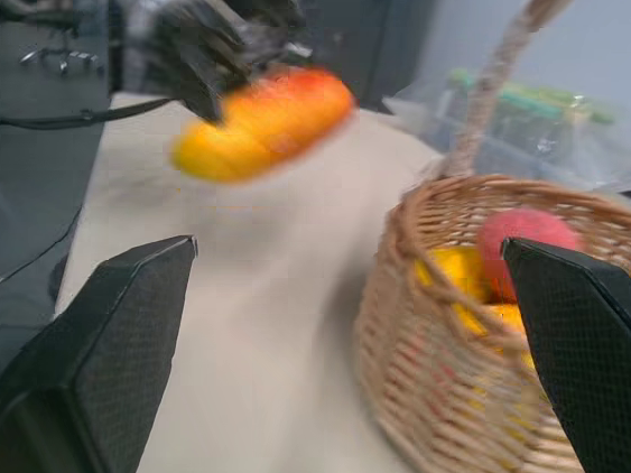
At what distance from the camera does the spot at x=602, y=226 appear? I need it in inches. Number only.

11.7

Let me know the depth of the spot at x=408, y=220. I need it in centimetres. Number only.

22.3

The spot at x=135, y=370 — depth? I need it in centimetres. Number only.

6.9

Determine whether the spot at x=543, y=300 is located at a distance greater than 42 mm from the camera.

yes

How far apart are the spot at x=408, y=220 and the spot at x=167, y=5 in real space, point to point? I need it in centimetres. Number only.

16.4

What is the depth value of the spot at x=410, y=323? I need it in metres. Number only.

0.210

